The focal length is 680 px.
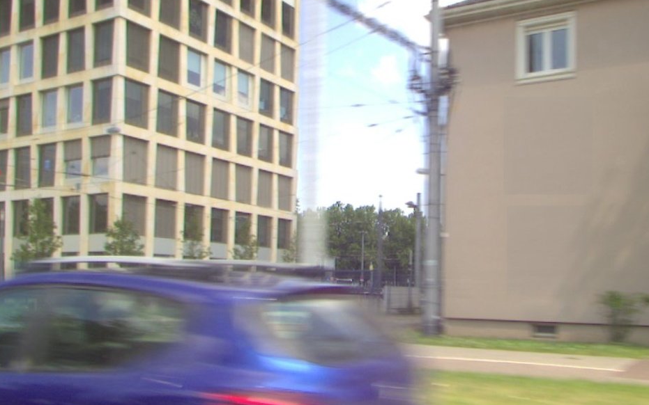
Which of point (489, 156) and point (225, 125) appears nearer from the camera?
point (489, 156)

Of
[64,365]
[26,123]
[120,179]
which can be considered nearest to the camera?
[64,365]

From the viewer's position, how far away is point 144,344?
3.04 metres

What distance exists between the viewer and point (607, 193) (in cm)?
1939

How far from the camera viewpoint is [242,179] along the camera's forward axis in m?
56.7

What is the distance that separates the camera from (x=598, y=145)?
1966cm

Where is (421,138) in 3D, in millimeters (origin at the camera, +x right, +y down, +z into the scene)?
(2596, -1619, 18246)

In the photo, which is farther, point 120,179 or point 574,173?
point 120,179

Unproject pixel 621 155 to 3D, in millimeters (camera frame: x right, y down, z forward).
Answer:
(8492, -1294, 19282)

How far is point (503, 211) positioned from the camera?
21.0 metres

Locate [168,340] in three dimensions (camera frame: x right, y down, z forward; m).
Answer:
(-0.65, 0.56, 2.87)

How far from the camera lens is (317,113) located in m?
6.00

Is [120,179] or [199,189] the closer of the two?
[120,179]

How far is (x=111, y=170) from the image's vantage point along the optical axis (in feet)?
151

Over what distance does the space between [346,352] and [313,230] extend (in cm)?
299

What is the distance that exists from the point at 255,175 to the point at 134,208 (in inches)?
510

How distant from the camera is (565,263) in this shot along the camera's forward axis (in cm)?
2031

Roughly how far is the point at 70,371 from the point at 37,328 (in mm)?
364

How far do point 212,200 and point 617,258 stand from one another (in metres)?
37.9

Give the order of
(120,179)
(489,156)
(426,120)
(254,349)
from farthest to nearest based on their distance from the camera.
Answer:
1. (120,179)
2. (489,156)
3. (426,120)
4. (254,349)

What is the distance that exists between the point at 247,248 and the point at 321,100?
4426cm

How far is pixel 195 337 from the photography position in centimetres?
288

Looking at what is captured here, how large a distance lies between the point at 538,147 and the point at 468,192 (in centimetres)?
537
